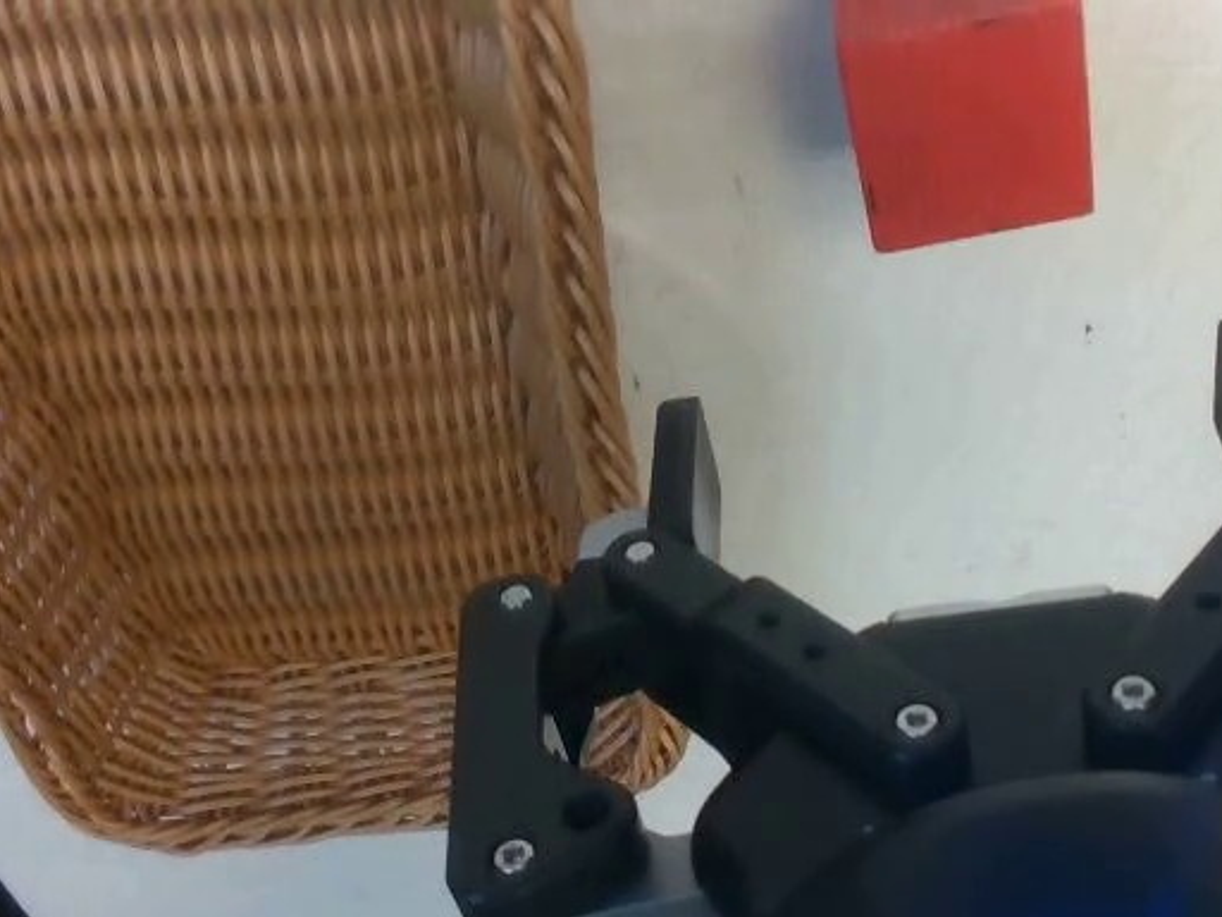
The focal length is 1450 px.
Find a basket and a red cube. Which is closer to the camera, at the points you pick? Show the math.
Basket: pixel (309, 364), depth ≈ 38.5 cm
Red cube: pixel (965, 89), depth ≈ 29.8 cm
Depths: 29.8 < 38.5
Closer to the camera: red cube
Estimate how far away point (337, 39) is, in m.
0.330
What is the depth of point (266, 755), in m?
0.462
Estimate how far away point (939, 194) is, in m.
0.315
